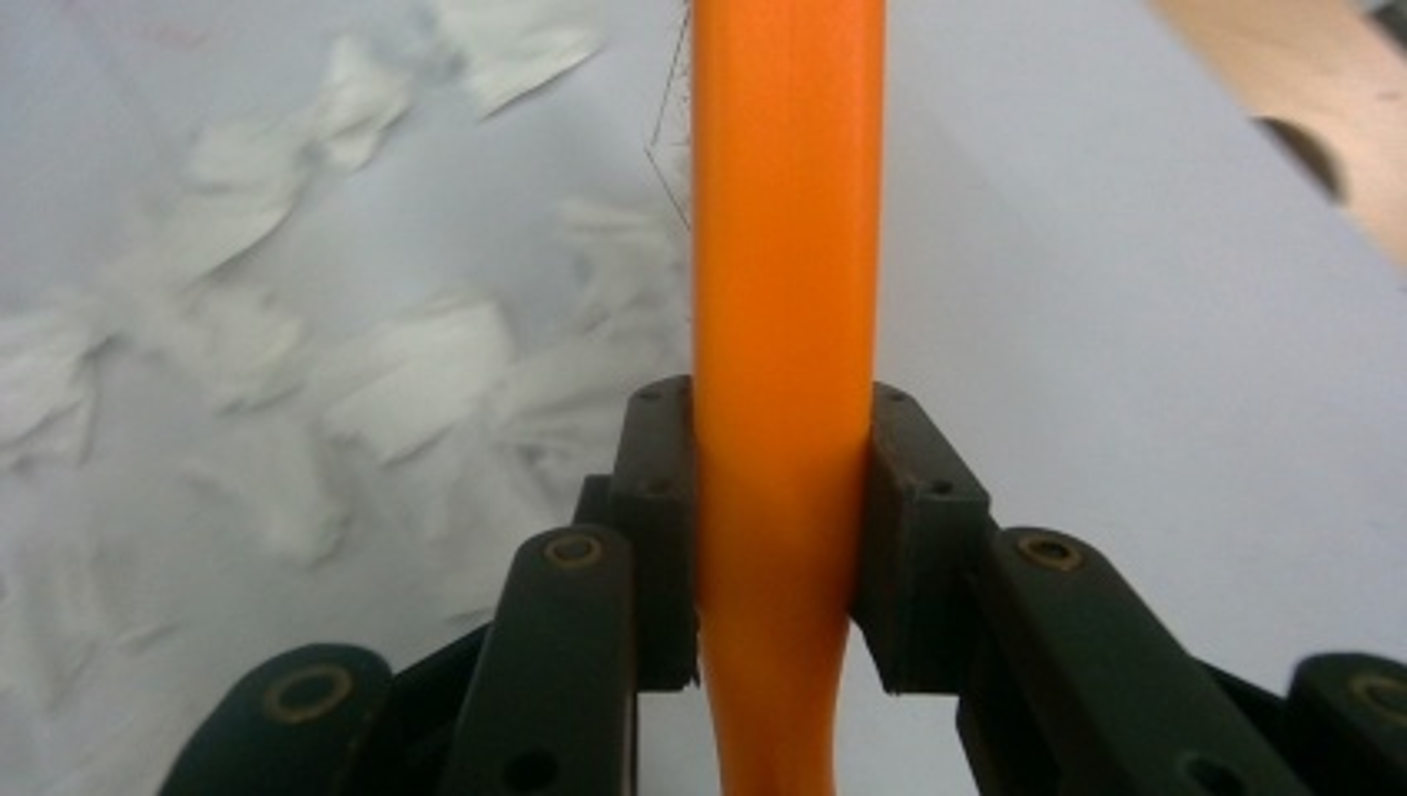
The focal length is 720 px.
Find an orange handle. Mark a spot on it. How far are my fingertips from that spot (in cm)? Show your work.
Where the fingertips would meet: at (759, 439), depth ≈ 11.2 cm
Orange handle: at (781, 250), depth ≈ 8.2 cm
Forward = object depth - fingertip depth = 8.2 - 11.2 = -3.0 cm
Right of the fingertips ≈ 0.0 cm
Down from the fingertips ≈ -2.3 cm
Distance = √(forward² + right² + down²) = √((-3.0)² + 0.0² + (-2.3)²) = 3.8 cm
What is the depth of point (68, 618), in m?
0.178
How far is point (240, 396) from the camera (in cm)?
19.4
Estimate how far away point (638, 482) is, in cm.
7.9
